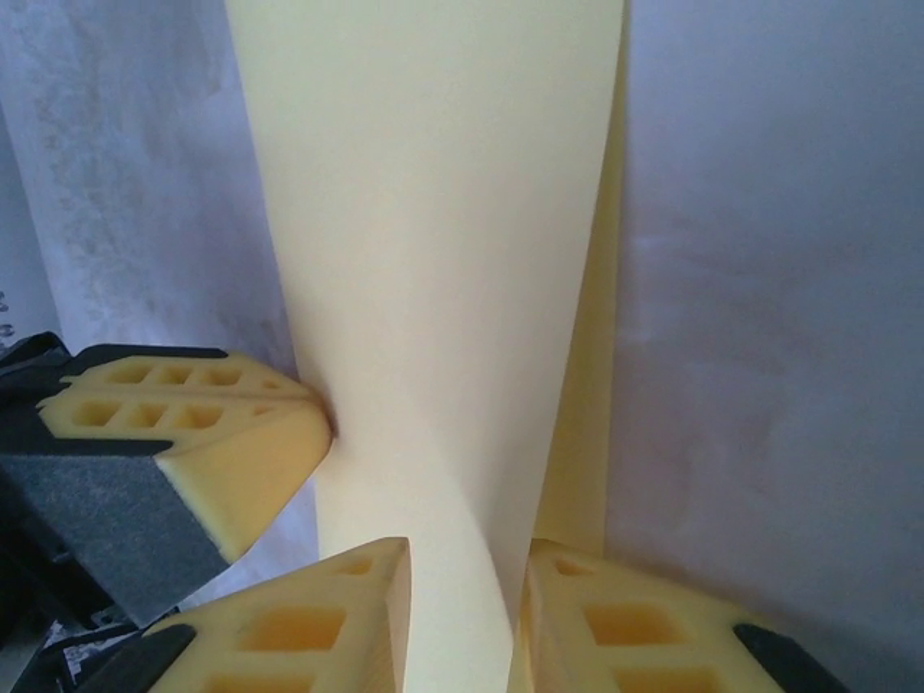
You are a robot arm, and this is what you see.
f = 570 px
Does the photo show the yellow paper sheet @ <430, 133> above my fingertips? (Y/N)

Y

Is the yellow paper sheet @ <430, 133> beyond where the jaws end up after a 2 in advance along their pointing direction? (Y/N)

N

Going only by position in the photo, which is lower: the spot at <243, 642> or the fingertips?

the spot at <243, 642>

